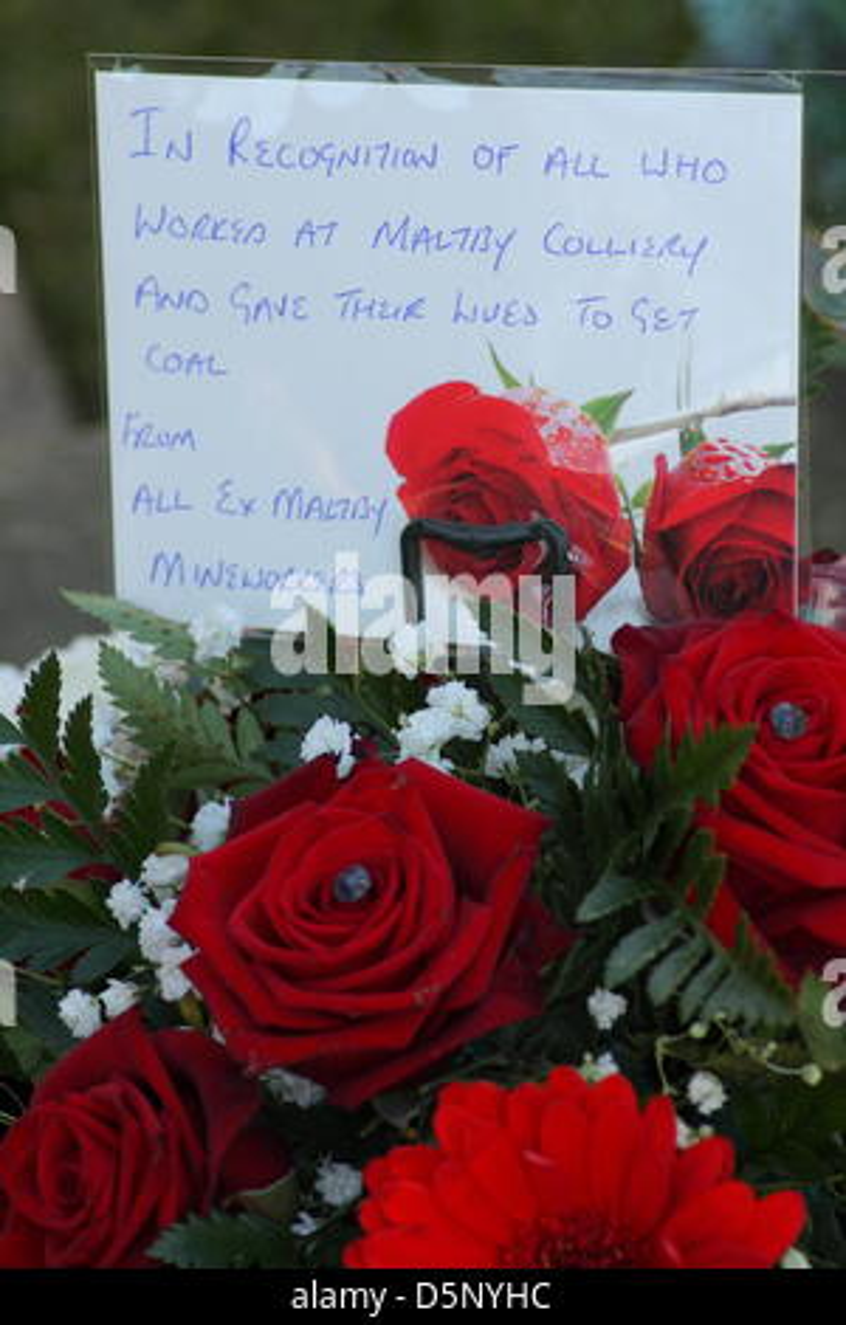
> From the image, estimate how long the handwritten note card @ (x=413, y=291) really is.
a. 259 mm b. 126 mm c. 62 mm d. 30 mm
b
